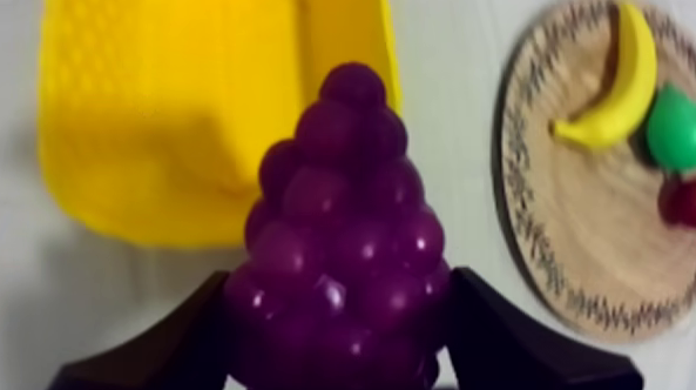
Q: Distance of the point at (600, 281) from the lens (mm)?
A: Around 353 mm
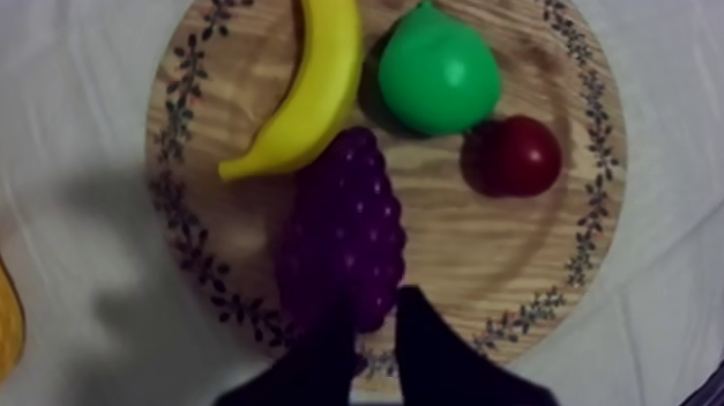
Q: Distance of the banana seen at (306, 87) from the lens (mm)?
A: Around 236 mm
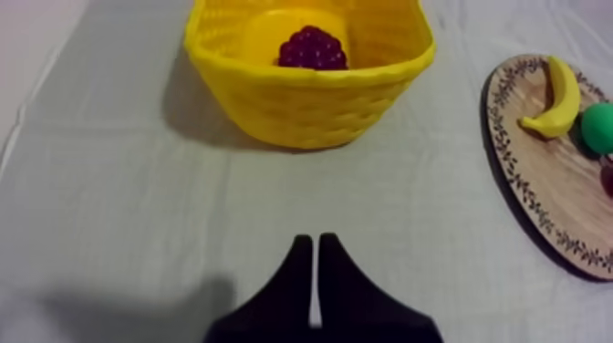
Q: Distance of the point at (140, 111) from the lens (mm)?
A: Around 334 mm
